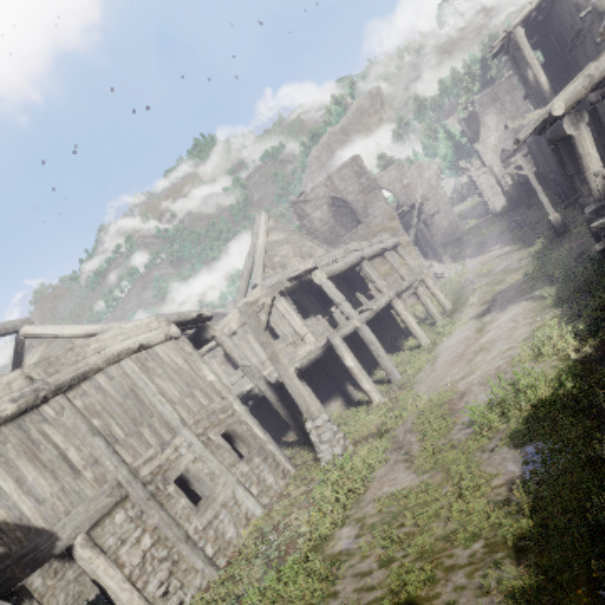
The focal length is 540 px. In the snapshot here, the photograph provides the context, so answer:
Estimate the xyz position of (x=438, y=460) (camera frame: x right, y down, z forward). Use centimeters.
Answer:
(240, 282, 927)

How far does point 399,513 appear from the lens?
8.10 m

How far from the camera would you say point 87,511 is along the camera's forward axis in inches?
367

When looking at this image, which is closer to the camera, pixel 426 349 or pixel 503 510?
pixel 503 510

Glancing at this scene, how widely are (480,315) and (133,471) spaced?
15837mm

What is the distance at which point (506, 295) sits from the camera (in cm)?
2289

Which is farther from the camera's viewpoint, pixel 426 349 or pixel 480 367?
pixel 426 349

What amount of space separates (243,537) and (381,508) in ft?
15.1

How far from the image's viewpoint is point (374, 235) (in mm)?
40254

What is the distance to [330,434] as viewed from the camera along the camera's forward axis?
44.5 feet

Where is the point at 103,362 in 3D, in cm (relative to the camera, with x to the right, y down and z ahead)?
(-461, 143, 1210)

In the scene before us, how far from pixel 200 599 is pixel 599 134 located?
73.3 ft

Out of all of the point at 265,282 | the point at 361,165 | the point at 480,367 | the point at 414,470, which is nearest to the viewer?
the point at 414,470

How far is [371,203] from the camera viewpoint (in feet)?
132

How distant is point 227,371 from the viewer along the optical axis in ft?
75.3

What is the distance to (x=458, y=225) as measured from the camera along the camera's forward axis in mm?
61983

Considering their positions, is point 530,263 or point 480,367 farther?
point 530,263

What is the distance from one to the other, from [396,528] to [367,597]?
1.49 m

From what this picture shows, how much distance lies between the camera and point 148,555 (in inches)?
381

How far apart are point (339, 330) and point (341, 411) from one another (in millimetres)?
3689

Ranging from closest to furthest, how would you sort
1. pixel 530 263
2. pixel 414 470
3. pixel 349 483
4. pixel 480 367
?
pixel 414 470
pixel 349 483
pixel 480 367
pixel 530 263

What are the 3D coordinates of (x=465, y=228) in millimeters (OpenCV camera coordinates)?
(18229, -7734, 63865)

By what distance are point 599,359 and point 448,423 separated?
2959 mm
